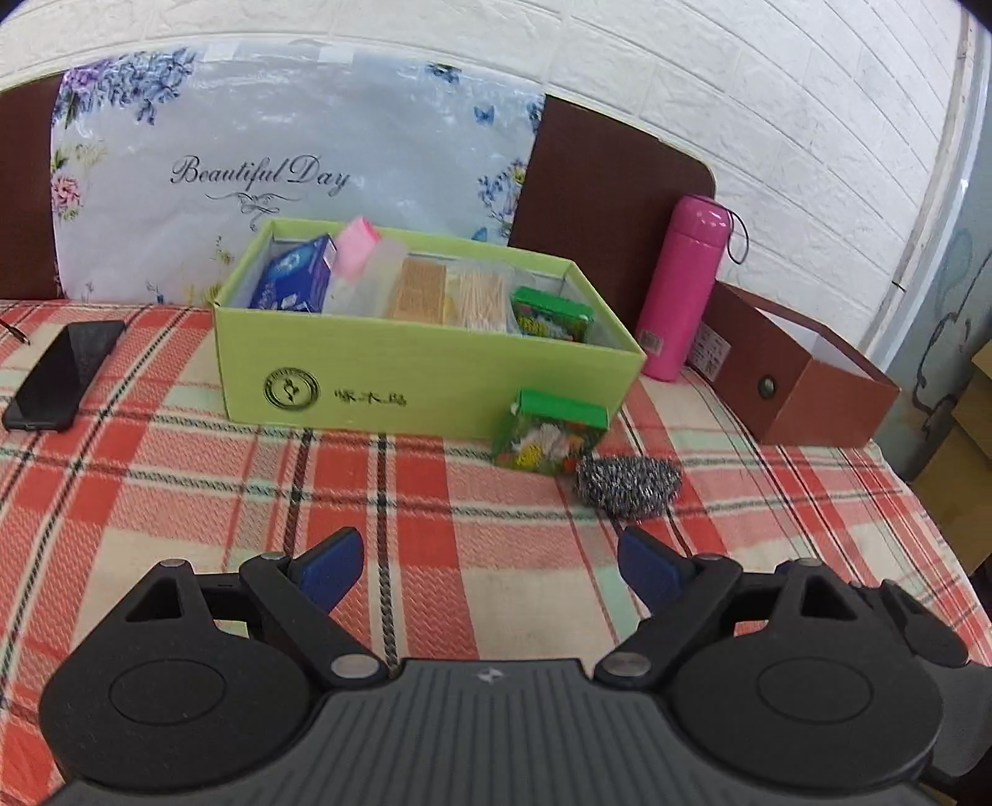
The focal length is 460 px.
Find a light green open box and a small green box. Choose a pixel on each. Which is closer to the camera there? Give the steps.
Light green open box: at (428, 378), depth ≈ 27.7 cm
Small green box: at (552, 313), depth ≈ 32.5 cm
Compare the depths: 27.7 < 32.5
Answer: light green open box
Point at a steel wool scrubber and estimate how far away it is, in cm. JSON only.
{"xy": [627, 485], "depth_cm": 28.4}
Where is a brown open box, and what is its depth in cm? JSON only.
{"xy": [800, 378], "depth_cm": 36.7}
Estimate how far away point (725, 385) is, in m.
0.465
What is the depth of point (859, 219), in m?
0.467
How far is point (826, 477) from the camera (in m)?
0.414
